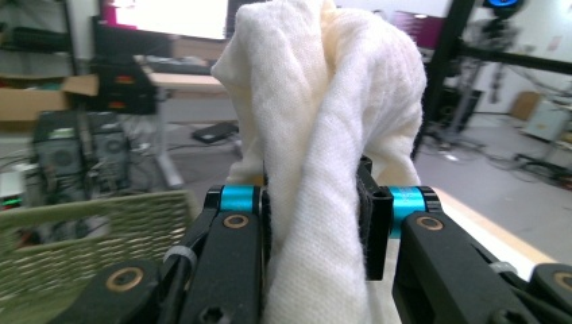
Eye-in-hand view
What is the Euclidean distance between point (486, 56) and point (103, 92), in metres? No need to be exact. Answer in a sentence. The distance from point (486, 56) to point (103, 92) is 2.57 metres.
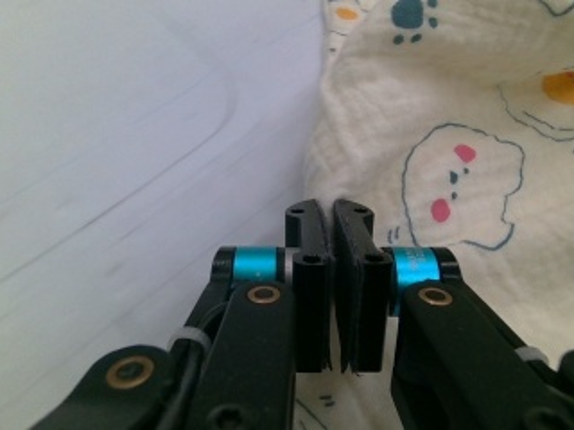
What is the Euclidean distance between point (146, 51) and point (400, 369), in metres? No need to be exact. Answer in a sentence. The distance from point (146, 51) to point (400, 369) is 0.15 metres.
